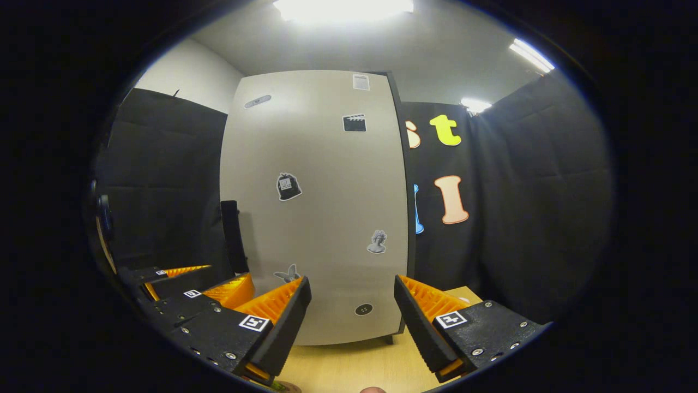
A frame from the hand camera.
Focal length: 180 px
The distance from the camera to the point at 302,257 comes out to 21 centimeters.
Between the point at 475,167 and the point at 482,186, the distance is 16 centimeters.
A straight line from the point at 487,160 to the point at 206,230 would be 156 centimeters long.
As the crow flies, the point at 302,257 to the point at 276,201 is 9 centimeters.
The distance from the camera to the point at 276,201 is 20 centimeters.
